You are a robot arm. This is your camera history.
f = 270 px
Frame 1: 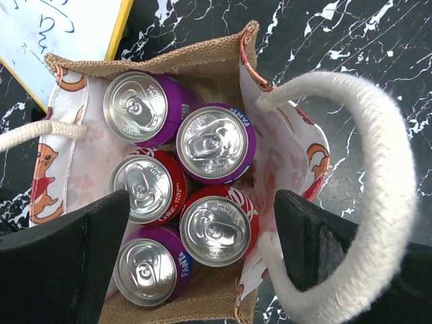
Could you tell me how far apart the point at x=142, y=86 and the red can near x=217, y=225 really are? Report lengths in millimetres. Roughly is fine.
119
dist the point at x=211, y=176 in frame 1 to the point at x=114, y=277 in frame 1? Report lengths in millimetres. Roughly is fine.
116
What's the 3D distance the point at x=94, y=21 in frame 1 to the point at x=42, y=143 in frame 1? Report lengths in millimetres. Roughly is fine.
111
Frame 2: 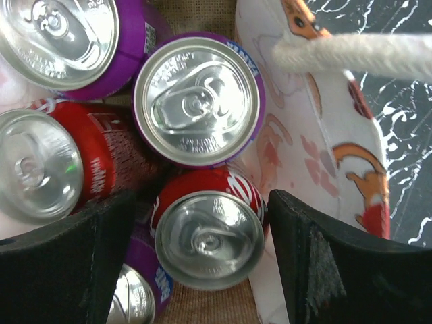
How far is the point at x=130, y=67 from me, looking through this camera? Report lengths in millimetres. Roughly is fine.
117
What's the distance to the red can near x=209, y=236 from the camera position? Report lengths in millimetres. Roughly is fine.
129
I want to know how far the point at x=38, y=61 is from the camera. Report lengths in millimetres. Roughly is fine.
110
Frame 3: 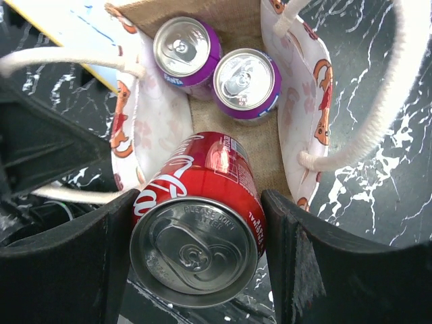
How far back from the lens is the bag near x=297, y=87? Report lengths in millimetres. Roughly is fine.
241
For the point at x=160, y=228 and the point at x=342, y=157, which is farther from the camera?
point at x=342, y=157
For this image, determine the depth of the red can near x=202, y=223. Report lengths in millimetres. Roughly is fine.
107
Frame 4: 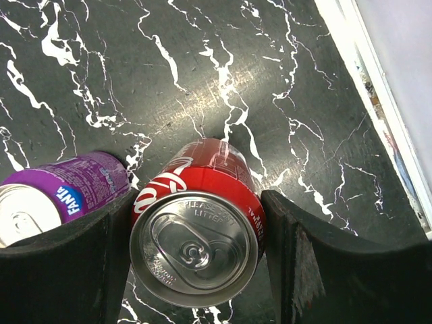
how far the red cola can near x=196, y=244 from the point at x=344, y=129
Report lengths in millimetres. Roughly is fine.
219
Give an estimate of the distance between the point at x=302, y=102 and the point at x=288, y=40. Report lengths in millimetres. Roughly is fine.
61
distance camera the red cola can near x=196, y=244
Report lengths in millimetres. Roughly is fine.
108
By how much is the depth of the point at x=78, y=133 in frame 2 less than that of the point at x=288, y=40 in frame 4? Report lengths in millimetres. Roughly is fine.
136
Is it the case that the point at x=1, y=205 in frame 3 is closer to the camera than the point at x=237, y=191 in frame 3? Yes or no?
no
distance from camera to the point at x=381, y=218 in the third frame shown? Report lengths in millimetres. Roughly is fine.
322
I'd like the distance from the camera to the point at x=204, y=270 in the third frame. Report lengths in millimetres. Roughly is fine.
112
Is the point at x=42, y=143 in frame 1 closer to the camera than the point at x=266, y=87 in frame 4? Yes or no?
yes
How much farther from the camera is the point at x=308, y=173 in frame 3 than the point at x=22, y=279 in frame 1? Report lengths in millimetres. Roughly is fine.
141
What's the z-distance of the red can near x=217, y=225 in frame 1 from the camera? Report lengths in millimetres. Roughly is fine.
199
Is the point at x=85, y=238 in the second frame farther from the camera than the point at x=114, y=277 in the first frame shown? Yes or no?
no
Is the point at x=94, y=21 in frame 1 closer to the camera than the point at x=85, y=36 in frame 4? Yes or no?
yes
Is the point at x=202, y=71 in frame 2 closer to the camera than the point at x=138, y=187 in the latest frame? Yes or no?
yes
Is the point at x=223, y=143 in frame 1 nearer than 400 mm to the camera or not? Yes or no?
yes
